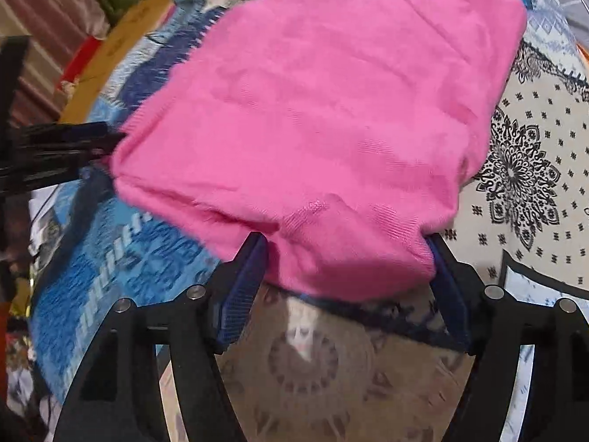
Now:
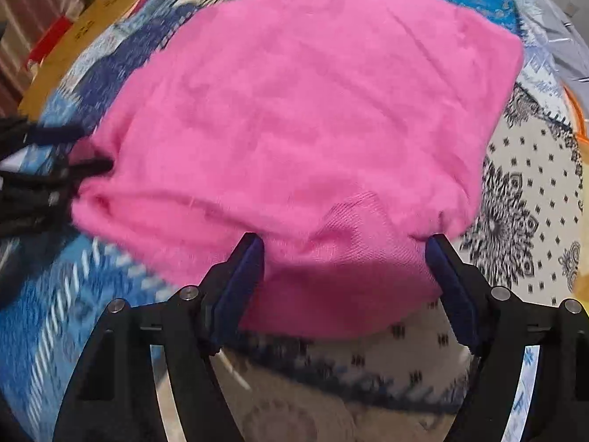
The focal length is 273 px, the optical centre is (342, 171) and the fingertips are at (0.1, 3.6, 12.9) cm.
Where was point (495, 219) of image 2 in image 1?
[514, 168]
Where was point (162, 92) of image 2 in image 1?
[202, 82]
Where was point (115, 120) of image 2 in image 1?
[157, 110]
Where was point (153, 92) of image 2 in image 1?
[193, 83]
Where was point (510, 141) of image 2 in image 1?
[523, 95]
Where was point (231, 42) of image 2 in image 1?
[259, 35]
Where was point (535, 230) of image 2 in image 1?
[557, 179]
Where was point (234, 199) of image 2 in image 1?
[264, 160]
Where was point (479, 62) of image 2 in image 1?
[482, 25]
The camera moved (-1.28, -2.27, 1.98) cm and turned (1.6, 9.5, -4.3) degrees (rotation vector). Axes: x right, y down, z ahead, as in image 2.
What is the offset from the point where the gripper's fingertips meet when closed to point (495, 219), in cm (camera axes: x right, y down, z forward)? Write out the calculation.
Same point in image 1: (514, 168)
Lens distortion: too large to triangulate
Estimated depth ~ 16.7 cm
Right of the camera ~ 10.6 cm
Down from the camera ~ 3.4 cm
From the fingertips = (right, down, depth) - fingertips = (10.6, 3.4, 16.7) - (0.1, 3.6, 12.9) = (10.5, -0.2, 3.8) cm
Is that point where the fingertips would close? no
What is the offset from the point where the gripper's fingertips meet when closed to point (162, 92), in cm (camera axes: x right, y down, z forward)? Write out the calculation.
Same point in image 1: (202, 82)
Lens distortion: too large to triangulate
Estimated depth ~ 15.4 cm
Right of the camera ~ -12.6 cm
Down from the camera ~ -5.5 cm
From the fingertips = (right, down, depth) - fingertips = (-12.6, -5.5, 15.4) - (0.1, 3.6, 12.9) = (-12.7, -9.1, 2.5) cm
Is that point where the fingertips would close? no
